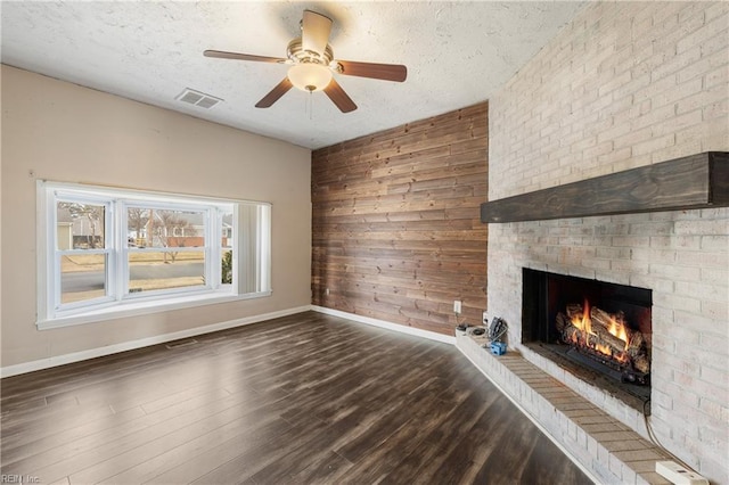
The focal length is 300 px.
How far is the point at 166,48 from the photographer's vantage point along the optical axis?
2.51 m

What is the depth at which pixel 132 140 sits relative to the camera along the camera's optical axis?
3.48 m

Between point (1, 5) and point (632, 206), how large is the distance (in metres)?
4.06

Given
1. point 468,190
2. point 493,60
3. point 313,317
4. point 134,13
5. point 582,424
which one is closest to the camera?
point 582,424

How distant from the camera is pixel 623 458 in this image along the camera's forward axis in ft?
4.95

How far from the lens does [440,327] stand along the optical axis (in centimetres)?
391

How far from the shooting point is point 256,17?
7.06 ft

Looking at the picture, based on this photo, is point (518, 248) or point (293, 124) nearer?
point (518, 248)

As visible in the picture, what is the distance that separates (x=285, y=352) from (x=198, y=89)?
3054mm

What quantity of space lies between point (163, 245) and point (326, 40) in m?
3.60

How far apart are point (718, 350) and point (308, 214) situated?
4989 mm

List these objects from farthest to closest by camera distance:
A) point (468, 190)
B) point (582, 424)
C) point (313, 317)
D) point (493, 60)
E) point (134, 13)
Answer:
point (313, 317) → point (468, 190) → point (493, 60) → point (134, 13) → point (582, 424)

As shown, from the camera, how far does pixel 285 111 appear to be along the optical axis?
3.78 meters

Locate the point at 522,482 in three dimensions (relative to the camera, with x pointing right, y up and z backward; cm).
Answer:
(86, -130, -163)

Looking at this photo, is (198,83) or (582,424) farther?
(198,83)

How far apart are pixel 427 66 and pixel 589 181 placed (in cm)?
185

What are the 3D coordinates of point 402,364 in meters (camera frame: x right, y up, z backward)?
(0.40, -1.29, -3.15)

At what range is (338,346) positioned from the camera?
3.65 meters

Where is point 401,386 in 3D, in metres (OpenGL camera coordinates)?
(0.33, -1.29, -2.69)

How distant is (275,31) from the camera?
2291 mm

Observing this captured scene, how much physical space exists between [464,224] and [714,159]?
2.60 meters

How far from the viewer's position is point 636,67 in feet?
5.60

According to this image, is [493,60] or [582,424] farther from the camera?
[493,60]
